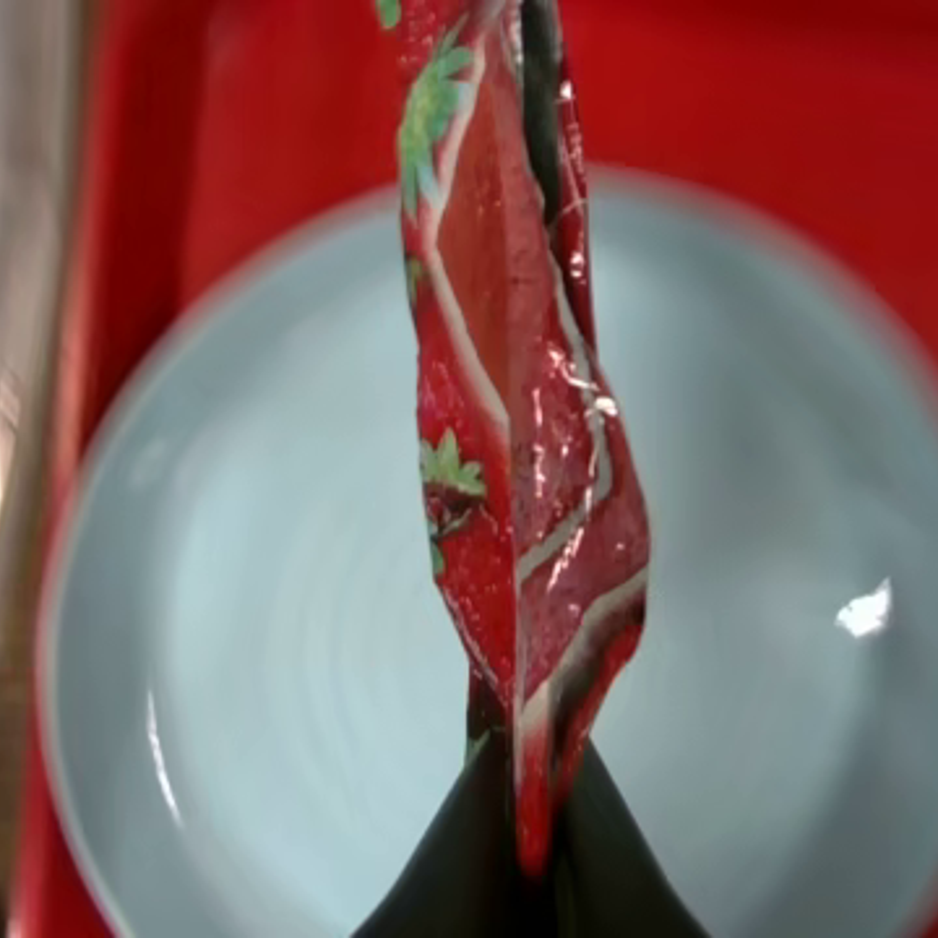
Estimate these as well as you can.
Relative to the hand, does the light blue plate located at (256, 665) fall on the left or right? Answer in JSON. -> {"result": "left"}
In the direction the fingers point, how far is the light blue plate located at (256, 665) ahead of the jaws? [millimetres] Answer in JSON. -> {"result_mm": 49}
